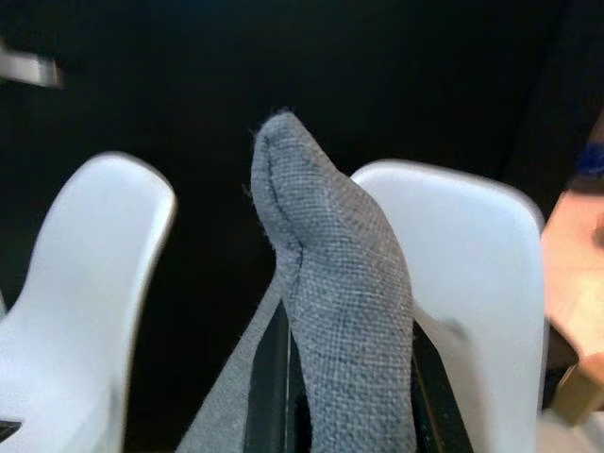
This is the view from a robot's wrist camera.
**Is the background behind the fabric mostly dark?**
Yes, the background is mostly black.

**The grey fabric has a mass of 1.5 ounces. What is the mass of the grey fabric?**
The grey fabric has a mass of 1.5 ounces.

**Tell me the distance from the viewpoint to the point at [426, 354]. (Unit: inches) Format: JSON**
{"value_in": 2.7}

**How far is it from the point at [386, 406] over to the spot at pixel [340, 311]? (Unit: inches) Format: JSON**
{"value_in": 0.7}

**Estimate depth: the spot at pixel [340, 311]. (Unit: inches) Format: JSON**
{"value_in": 2.5}

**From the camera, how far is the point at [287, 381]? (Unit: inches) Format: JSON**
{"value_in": 2.5}

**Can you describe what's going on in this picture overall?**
A piece of grey woven fabric is held up in the middle, with dark gripper parts around its lower end. Smooth white curved shapes stand on either side of it against a very dark background. At the right edge there is a blurry, brighter area with pinkish and tan tones.

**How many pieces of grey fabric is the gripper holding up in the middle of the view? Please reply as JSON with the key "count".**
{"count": 1}

